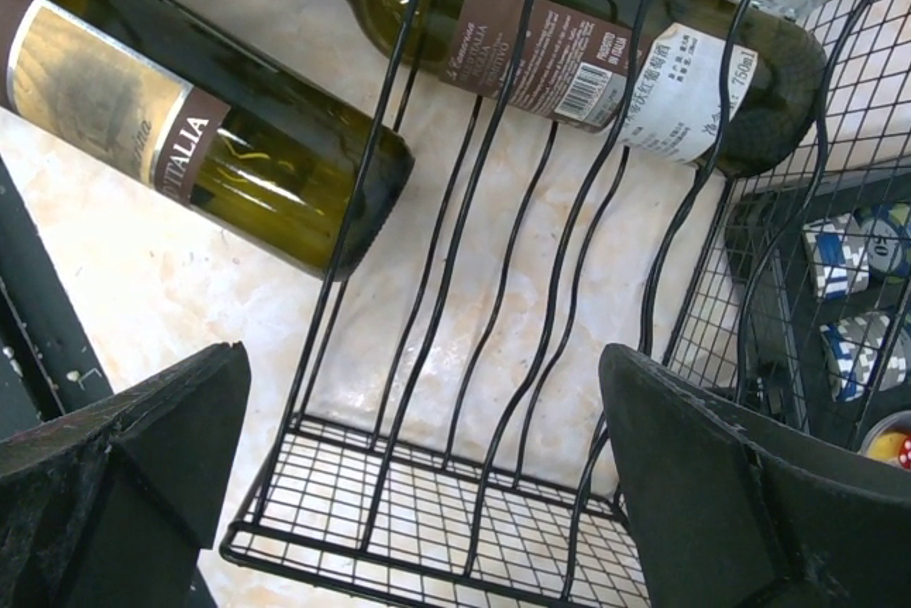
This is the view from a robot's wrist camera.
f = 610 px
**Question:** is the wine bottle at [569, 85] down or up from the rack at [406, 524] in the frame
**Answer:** Up

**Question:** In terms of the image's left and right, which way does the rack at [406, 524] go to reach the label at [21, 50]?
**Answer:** Left

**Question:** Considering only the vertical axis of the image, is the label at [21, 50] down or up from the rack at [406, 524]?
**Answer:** Up

